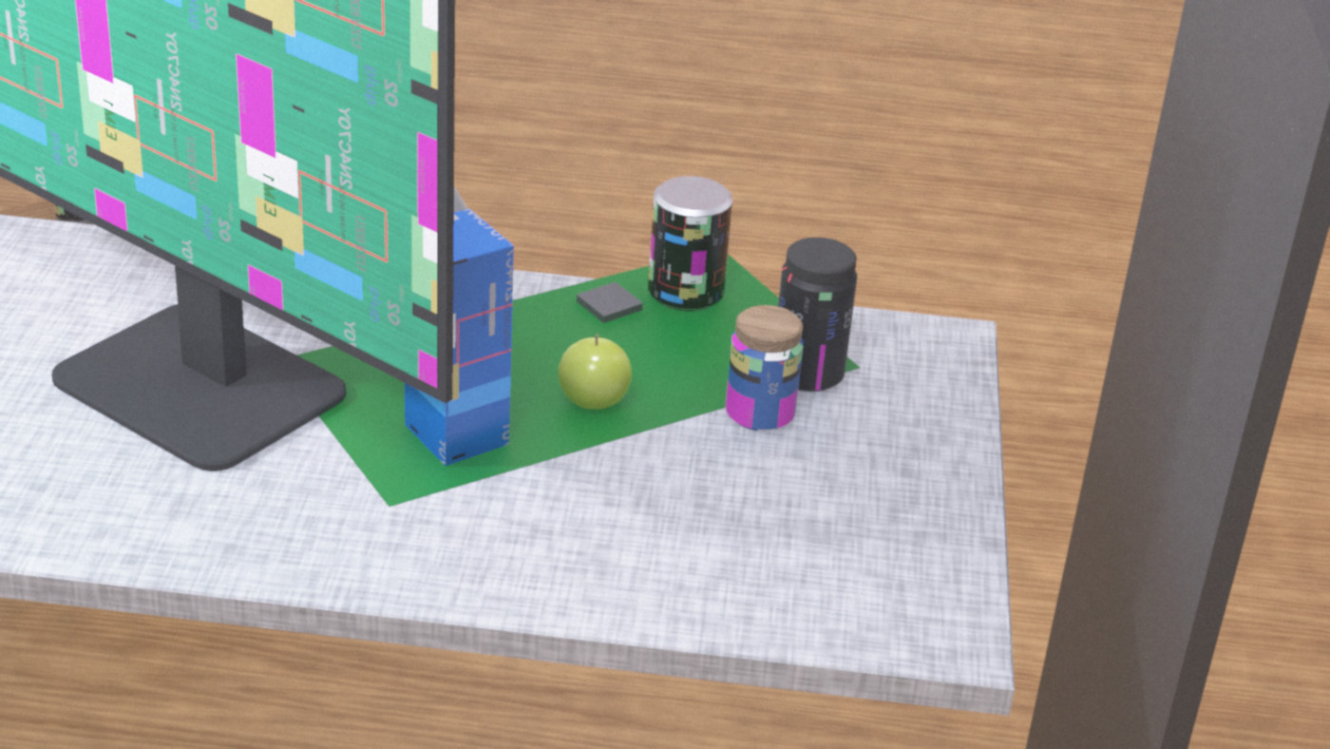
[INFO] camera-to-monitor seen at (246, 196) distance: 1.68 meters
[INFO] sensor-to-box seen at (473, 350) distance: 1.72 meters
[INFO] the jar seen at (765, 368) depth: 1.80 meters
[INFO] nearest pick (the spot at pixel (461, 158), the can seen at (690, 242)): the can seen at (690, 242)
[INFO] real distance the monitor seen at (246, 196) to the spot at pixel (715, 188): 0.48 meters
